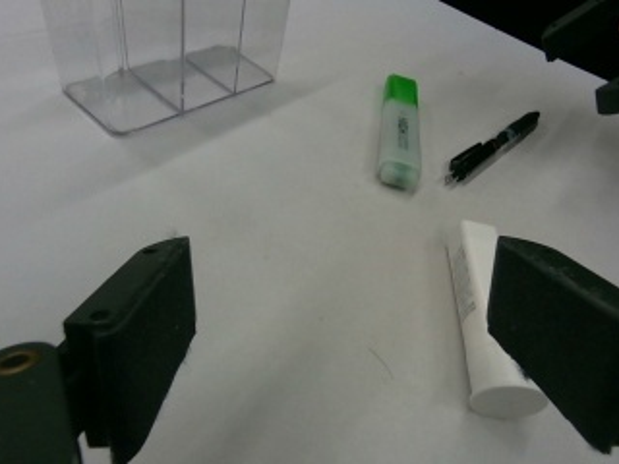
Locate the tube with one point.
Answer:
[480,319]

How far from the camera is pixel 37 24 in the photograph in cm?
28.5

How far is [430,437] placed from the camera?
0.151 m

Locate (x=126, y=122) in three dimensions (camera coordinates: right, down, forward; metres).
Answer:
(-0.097, -0.058, 0.223)

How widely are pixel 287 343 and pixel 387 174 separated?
0.119 meters

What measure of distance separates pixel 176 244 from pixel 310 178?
0.150 meters

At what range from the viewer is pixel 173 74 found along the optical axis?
22.4 centimetres

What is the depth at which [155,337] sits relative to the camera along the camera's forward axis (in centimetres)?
7.7

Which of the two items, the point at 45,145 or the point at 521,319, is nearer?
the point at 521,319

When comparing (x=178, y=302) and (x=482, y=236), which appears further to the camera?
(x=482, y=236)

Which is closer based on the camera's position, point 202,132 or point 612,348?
point 612,348

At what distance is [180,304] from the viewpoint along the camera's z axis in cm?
8.9

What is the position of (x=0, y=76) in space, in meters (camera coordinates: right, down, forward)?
(-0.177, -0.089, 0.238)

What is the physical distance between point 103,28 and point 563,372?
20.9 cm

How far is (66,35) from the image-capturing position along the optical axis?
0.207 meters

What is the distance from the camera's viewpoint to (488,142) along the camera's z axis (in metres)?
0.285

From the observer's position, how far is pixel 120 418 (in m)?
0.067

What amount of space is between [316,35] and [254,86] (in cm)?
11.9

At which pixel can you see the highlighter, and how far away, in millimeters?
[399, 132], 261 millimeters
